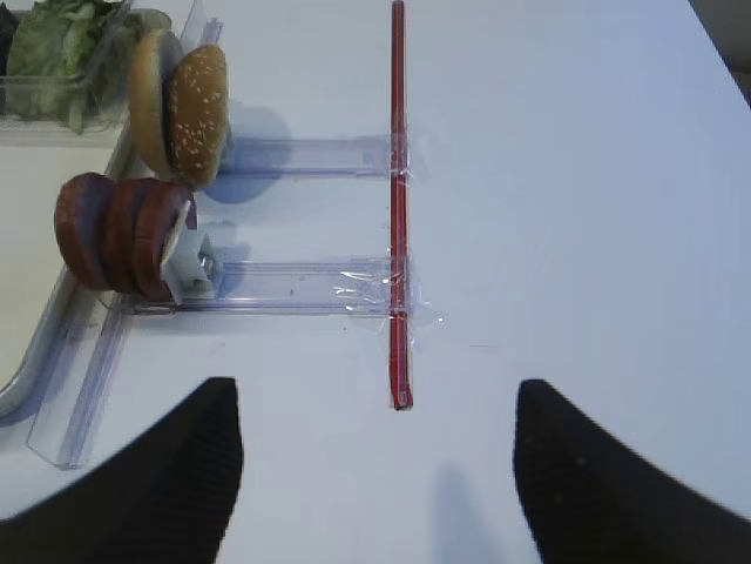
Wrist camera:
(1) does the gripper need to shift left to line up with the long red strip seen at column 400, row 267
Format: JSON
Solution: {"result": false}
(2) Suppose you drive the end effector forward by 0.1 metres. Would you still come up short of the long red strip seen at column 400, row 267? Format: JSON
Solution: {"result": true}
